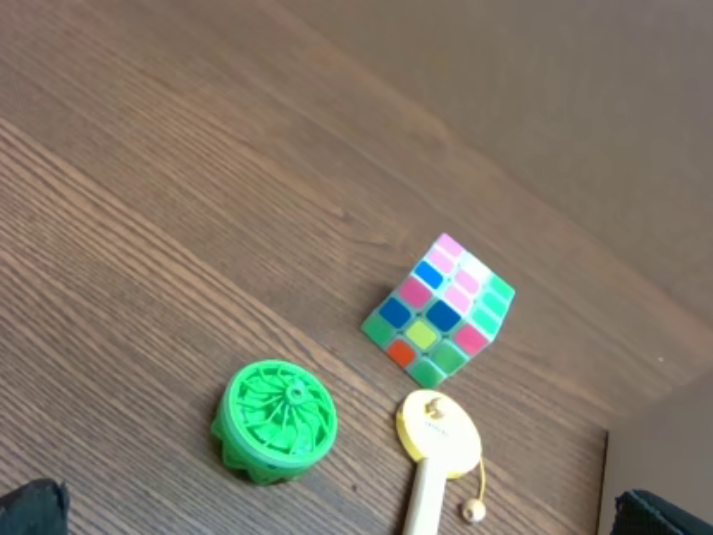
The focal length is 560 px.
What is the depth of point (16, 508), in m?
0.082
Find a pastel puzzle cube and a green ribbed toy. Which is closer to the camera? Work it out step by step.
Pastel puzzle cube: pixel (438, 319), depth ≈ 29.7 cm
Green ribbed toy: pixel (274, 427), depth ≈ 23.5 cm
Depths: 23.5 < 29.7
Closer: green ribbed toy
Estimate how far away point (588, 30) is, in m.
0.495
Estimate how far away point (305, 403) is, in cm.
24.9
